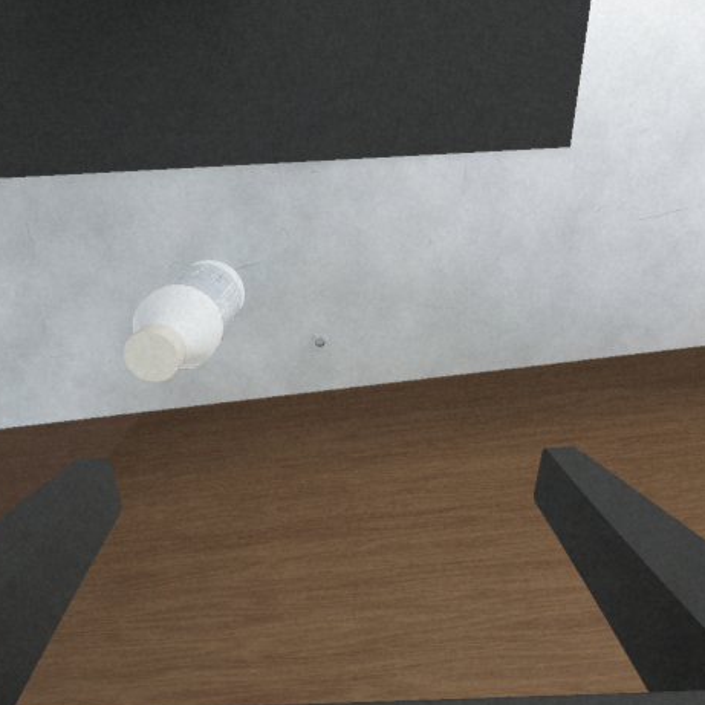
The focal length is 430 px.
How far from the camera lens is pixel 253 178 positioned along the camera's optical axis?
0.324 m

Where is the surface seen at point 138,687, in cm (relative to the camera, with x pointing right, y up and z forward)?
(-17.0, -26.5, 34.0)

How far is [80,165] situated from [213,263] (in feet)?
0.388

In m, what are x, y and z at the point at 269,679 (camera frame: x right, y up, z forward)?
(-0.065, -0.254, 0.338)

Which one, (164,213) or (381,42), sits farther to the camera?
(164,213)

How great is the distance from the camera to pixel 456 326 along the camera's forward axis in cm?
38.1

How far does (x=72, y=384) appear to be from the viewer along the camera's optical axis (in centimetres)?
38.3

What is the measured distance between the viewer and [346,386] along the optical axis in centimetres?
39.8

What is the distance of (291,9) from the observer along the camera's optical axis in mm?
283

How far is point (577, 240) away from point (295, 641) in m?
0.403

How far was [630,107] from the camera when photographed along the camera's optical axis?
1.053 feet

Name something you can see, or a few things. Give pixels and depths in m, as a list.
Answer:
- bottle (184, 320): 0.250 m
- nut (323, 344): 0.376 m

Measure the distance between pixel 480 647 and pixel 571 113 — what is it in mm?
409

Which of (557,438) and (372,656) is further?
(557,438)

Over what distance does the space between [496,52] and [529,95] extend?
0.124 ft

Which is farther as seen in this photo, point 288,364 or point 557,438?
point 557,438

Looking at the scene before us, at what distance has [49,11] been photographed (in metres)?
0.275

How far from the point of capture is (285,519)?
0.491m
